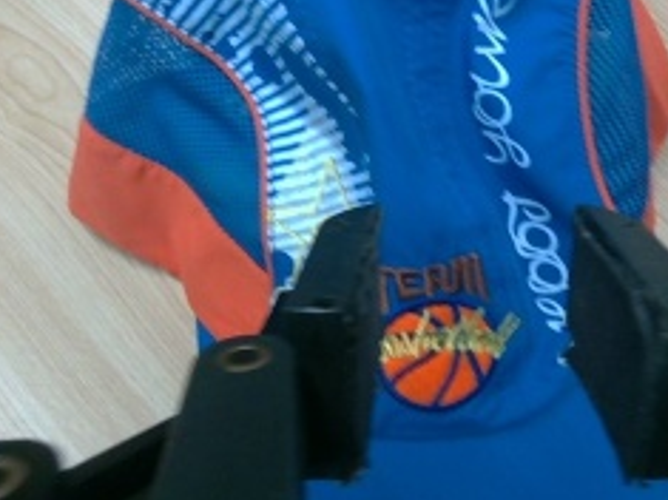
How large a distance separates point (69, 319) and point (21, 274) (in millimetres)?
25

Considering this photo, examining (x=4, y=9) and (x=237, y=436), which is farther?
(x=4, y=9)

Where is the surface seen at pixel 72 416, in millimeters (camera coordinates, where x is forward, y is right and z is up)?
(223, -85, -55)

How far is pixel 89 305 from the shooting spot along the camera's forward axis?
0.756ft

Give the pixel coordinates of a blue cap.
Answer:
(436, 58)

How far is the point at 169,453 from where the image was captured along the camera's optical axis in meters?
0.059

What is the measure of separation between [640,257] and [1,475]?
0.249 ft

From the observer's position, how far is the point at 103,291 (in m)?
0.231

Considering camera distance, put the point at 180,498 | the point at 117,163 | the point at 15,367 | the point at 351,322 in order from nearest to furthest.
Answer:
1. the point at 180,498
2. the point at 351,322
3. the point at 117,163
4. the point at 15,367

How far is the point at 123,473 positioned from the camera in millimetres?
70

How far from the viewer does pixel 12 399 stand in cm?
22.7

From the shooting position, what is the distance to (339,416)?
7.8 cm

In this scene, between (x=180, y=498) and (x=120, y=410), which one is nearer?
(x=180, y=498)

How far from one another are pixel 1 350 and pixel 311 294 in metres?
0.190

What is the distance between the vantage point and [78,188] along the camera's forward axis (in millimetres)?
223

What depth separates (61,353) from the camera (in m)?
0.228

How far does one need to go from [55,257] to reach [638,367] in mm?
212

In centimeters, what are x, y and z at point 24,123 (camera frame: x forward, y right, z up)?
(24.9, -11.5, 4.8)
